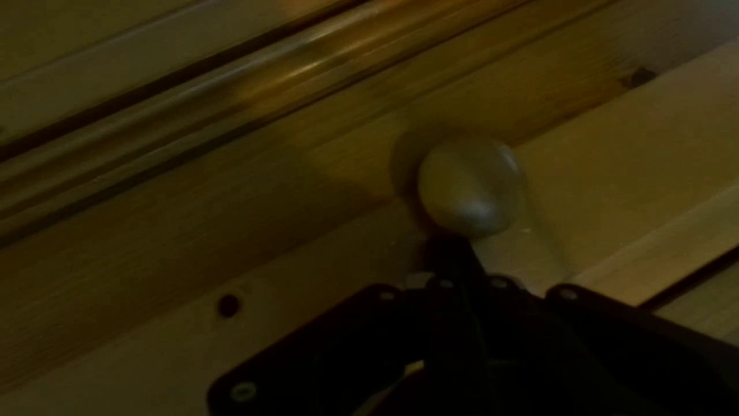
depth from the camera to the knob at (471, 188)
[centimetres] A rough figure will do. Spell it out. sixteen centimetres
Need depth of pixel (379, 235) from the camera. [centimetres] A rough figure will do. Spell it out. seventeen centimetres
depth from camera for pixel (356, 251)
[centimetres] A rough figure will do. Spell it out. sixteen centimetres
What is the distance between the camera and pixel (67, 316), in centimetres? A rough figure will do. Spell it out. sixteen centimetres
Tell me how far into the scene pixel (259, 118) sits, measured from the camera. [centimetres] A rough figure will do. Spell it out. nineteen centimetres
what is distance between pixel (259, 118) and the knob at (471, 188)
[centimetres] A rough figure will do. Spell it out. ten centimetres
